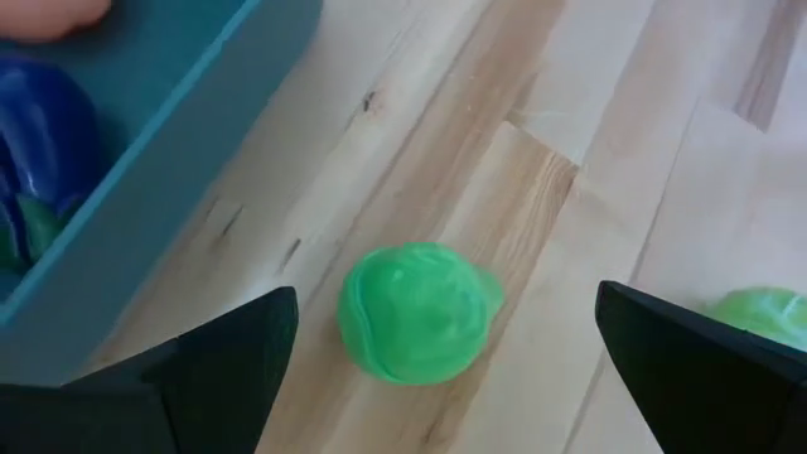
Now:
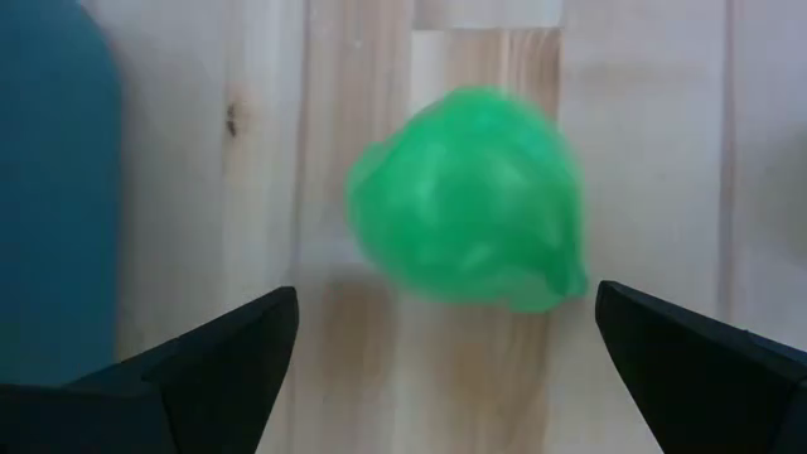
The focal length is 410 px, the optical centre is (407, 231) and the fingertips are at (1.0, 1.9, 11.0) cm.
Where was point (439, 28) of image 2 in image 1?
[518, 127]
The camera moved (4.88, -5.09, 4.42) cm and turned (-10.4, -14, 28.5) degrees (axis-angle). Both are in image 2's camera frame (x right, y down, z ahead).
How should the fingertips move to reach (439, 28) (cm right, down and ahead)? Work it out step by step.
Same point in image 1: (518, 127)
Lens distortion: small
With the camera's turn undone = (518, 127) rotated by (10.4, 14, -28.5) degrees = (548, -44)
Shift in x = 548 - 439 = 109 px
Pixels from centre = 548 - 407 = 141 px
Depth = (focal length * move right - pixels from centre * move ahead) / shift = (410 * 4.88 - 141 * 4.42) / 109 = (2000.8 - 623.22) / 109 = 1377.58 / 109 = 12.6 cm
Right of the camera = (x - centre x) * depth / focal length = (439 - 407) * 12.6 / 410 = 1.0 cm
Down from the camera = (y - centre y) * depth / focal length = (28 - 231) * 12.6 / 410 = -6.2 cm
Offset = (right, down, depth) - fingertips = (1.0, -6.2, 12.6) - (1.0, 1.9, 11.0) = (0.0, -8.1, 1.6) cm
Between the fingers? no
